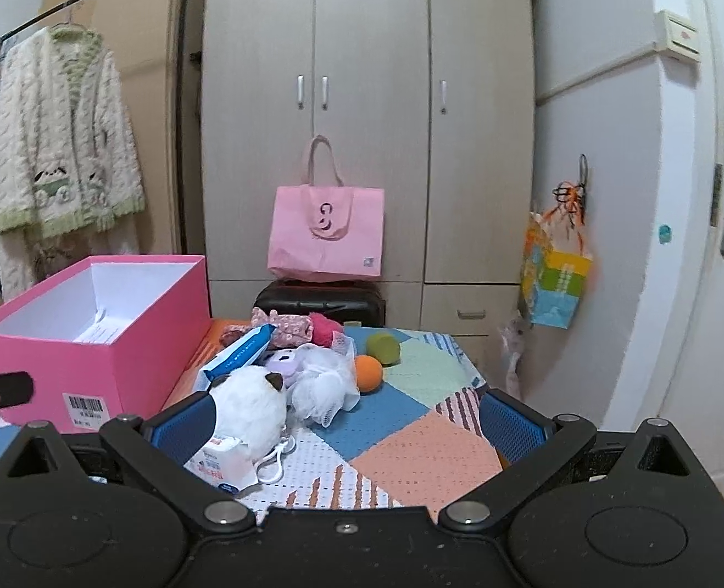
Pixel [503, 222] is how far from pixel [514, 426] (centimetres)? 126.4 centimetres.
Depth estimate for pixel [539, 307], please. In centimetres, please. 92.7 centimetres.
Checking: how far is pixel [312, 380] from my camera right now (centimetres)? 37.7 centimetres.
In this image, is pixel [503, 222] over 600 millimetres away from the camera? Yep.
